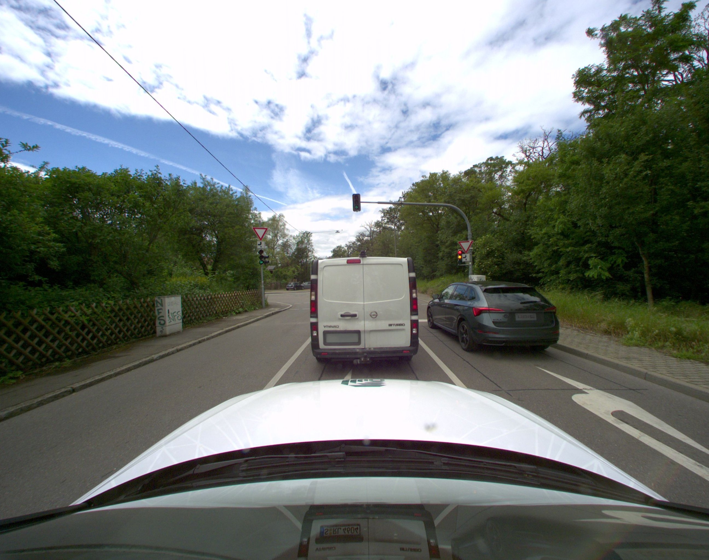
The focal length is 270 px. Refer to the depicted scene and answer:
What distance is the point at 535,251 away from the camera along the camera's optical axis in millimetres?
14410

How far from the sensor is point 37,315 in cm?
474

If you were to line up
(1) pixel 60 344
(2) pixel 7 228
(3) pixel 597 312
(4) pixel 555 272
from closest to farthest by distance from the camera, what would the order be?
(2) pixel 7 228 → (1) pixel 60 344 → (3) pixel 597 312 → (4) pixel 555 272

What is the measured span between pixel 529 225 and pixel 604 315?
12751 mm

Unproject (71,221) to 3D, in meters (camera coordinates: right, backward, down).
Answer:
(-6.35, -5.85, -1.23)

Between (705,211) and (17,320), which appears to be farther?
(705,211)

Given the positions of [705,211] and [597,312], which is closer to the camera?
[597,312]

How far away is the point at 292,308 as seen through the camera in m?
15.9

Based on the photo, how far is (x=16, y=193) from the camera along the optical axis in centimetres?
459

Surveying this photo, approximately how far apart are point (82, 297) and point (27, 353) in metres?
1.49

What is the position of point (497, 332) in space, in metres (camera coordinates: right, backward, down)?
(2.56, -4.93, 0.99)

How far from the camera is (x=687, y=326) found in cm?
464

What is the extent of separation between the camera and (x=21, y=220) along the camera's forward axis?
14.0ft

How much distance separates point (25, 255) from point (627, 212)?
1692 cm

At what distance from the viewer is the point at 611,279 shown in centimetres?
1094

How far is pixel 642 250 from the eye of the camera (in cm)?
992

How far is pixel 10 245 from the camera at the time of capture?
14.2 feet

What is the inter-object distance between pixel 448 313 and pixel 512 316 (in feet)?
5.21

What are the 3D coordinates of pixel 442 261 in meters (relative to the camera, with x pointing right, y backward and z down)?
(8.71, -27.94, -1.78)

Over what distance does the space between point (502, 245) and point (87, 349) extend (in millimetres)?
20985

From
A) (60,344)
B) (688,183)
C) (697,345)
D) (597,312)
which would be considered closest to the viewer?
(697,345)

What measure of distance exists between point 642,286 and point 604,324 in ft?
21.8

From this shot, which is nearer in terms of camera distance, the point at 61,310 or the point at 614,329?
the point at 61,310
